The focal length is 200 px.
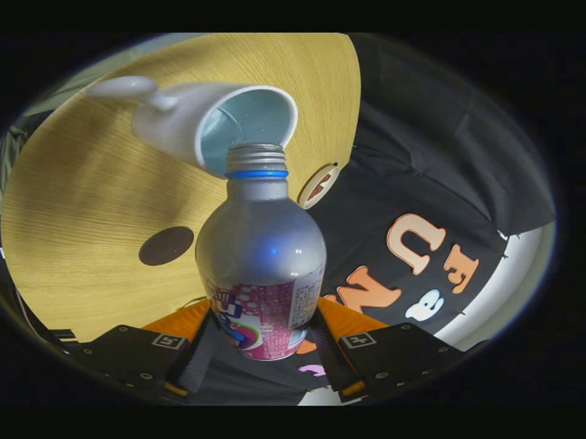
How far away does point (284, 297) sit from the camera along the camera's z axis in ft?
0.282

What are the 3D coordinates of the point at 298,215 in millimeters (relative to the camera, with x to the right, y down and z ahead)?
(3, -2, 93)

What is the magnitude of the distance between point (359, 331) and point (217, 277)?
8.3 centimetres

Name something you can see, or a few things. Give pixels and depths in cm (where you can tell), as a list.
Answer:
- bottle [260,255]: 7.9 cm
- small round wooden disc [318,185]
- dark round coaster [166,246]
- wooden table [76,200]
- white cup [206,122]

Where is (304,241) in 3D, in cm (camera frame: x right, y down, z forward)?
(0.6, 1.1, 8.9)

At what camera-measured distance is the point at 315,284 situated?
0.318ft

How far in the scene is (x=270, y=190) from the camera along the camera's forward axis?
8.9cm

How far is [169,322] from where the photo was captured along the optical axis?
0.081 meters

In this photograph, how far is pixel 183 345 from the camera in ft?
0.194

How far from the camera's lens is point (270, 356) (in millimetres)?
108

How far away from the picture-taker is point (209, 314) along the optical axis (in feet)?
0.340

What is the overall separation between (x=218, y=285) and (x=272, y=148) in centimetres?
7.8

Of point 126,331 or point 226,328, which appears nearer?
point 126,331

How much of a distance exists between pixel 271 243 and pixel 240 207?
24 mm

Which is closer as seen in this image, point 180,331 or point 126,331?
point 126,331

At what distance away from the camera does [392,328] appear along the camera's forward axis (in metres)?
0.077
